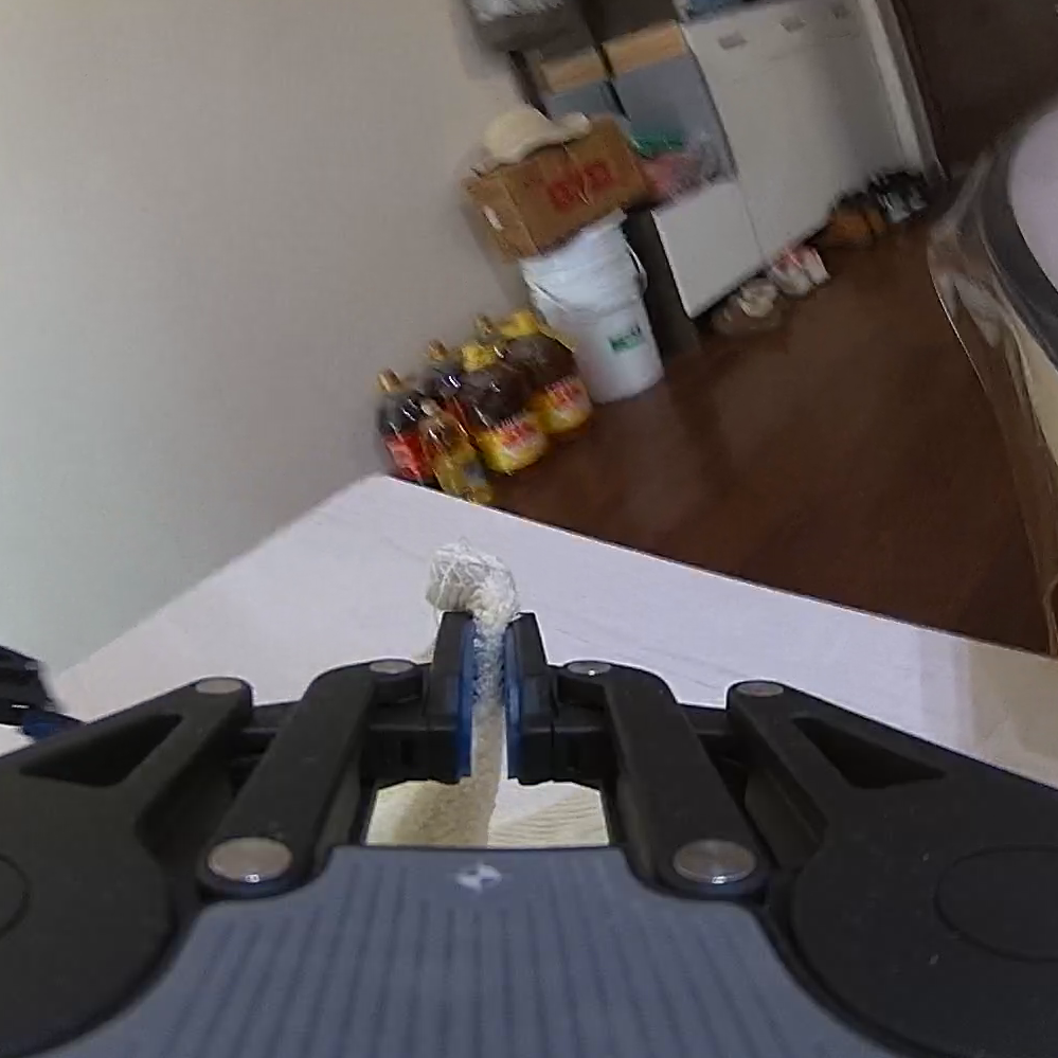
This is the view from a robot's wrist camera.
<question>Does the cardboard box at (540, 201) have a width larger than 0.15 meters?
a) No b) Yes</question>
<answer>b) Yes</answer>
